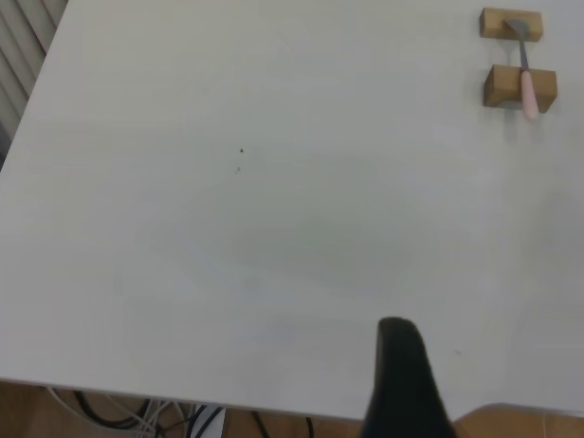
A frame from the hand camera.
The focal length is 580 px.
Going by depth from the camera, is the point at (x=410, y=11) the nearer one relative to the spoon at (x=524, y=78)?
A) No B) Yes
A) No

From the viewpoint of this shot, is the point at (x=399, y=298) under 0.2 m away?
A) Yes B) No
B) No

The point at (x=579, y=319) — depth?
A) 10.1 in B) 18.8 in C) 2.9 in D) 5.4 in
B) 18.8 in

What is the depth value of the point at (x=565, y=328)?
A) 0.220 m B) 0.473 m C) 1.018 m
B) 0.473 m

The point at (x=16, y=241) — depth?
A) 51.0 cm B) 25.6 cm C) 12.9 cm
A) 51.0 cm

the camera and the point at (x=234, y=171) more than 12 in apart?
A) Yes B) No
A) Yes

